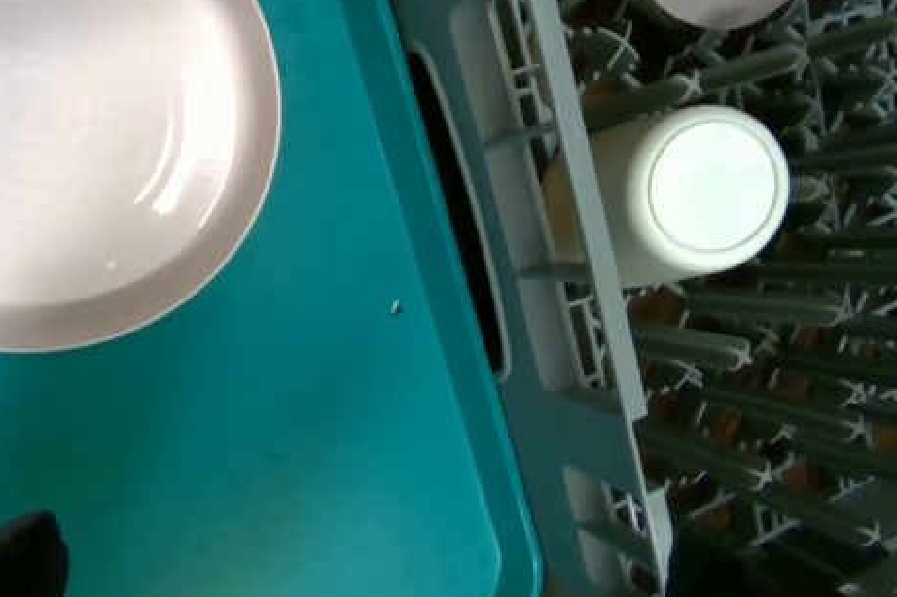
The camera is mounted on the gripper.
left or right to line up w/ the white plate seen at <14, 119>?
From what I can see, left.
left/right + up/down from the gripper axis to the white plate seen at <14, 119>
It's 13.6 cm left and 3.6 cm up in the gripper's frame.
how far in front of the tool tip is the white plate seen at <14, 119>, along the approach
Around 18.0 cm forward.
